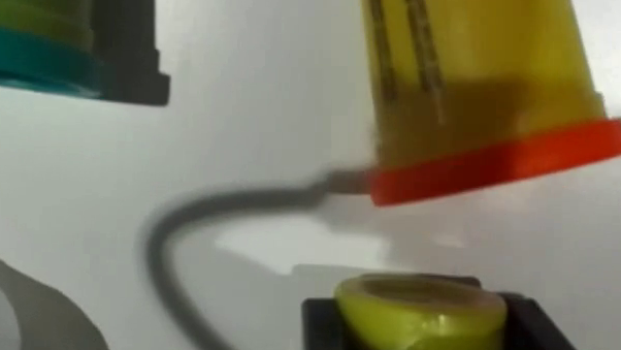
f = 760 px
pixel <482, 95> range from camera (centimetres): 13.8
pixel <71, 256> distance to camera (centimetres): 19.0
pixel <124, 29> distance from viewpoint (centimetres): 18.2
